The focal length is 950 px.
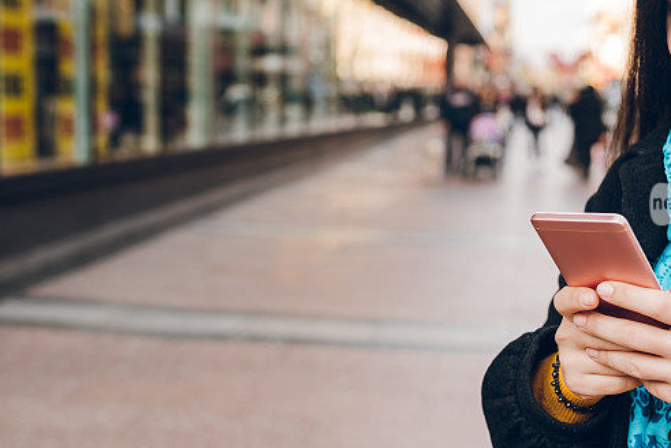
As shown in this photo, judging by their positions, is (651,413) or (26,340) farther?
(26,340)

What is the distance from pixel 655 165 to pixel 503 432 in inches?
17.3

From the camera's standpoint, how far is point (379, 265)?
771 cm

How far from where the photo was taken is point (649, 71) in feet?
4.72

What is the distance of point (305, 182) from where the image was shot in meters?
14.9

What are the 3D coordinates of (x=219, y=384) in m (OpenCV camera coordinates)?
(-0.56, 0.78, 4.70)

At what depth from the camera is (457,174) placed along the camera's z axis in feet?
53.4

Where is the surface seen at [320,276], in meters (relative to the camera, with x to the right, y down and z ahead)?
(-0.11, 0.40, 7.26)

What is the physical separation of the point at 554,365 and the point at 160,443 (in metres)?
2.94

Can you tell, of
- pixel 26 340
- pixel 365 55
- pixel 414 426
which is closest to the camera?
pixel 414 426

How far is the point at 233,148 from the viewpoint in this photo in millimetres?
13640

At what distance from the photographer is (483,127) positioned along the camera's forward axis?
1567cm

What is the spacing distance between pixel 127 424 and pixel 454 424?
1.41 meters

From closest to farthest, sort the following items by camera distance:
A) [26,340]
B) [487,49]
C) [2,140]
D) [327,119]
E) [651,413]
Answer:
[651,413] → [26,340] → [2,140] → [327,119] → [487,49]

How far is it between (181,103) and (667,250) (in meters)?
11.5

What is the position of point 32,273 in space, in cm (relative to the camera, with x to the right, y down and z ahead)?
(-222, 36, 717)

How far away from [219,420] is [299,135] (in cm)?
1426

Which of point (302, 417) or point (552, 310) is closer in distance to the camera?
point (552, 310)

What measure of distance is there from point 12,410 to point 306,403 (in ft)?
4.25

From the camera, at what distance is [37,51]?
8593 mm

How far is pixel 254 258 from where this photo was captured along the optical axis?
26.2 ft

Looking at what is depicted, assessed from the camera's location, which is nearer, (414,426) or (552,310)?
(552,310)

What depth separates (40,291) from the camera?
265 inches
